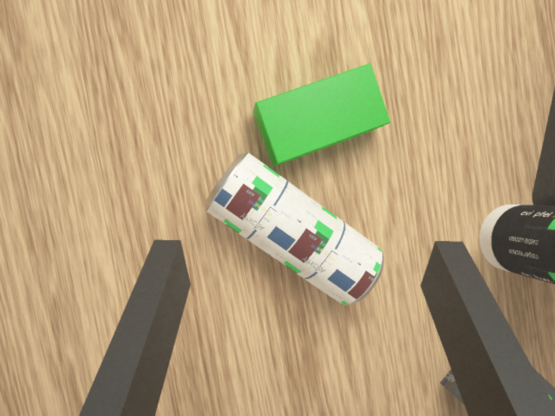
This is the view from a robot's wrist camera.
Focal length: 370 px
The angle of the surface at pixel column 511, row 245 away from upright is 0 degrees.
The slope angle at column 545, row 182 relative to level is 90 degrees.
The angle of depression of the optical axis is 83 degrees.
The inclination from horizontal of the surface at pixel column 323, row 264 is 20 degrees.
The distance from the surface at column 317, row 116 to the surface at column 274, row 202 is 74 millimetres.
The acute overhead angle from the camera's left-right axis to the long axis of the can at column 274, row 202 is 35 degrees.
